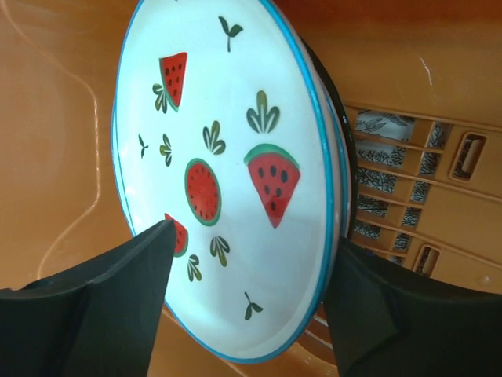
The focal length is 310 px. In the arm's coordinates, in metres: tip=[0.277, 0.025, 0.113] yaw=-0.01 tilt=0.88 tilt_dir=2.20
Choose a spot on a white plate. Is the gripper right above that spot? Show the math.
White plate: at (243, 115)
Spot straight below the gripper: (242, 228)
Error right in the image: about 0.006 m
Error up in the image: about 0.053 m
Image right, in the arm's axes = (cos(yaw), sin(yaw)) = (cos(-0.01), sin(-0.01)) = (1.000, -0.010)
Image up, in the arm's axes = (-sin(yaw), cos(yaw)) = (0.010, 1.000)
Move = error right * image right + error up * image up = 0.006 * (1.000, -0.010) + 0.053 * (0.010, 1.000) = (0.007, 0.053) m
Target = tip + move = (0.277, 0.025) + (0.007, 0.053) = (0.284, 0.078) m
Length of the move = sqrt(0.007^2 + 0.053^2) = 0.053 m
Lined up (within 0.02 m)? 0.053 >= 0.02, so no
